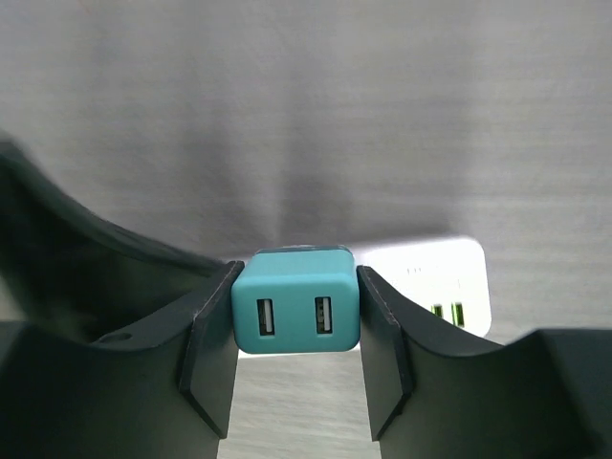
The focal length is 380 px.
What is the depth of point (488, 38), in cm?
20.0
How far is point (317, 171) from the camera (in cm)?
21.6
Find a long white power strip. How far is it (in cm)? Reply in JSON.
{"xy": [438, 273], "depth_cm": 17.8}
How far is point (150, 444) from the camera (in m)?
0.066
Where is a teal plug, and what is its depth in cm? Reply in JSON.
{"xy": [294, 294], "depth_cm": 11.3}
